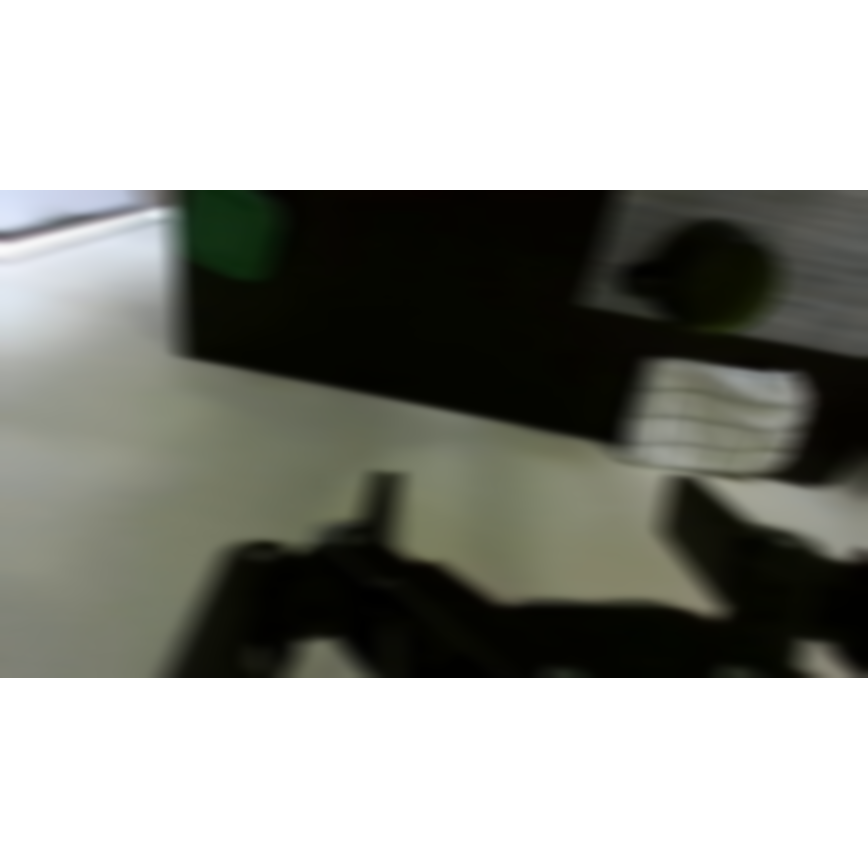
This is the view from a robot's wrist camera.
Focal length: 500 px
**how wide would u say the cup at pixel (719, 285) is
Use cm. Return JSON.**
{"result_cm": 12.5}

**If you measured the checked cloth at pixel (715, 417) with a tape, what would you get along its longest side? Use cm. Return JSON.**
{"result_cm": 20.4}

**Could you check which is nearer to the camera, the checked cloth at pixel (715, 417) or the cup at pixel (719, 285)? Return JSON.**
{"result": "cup"}

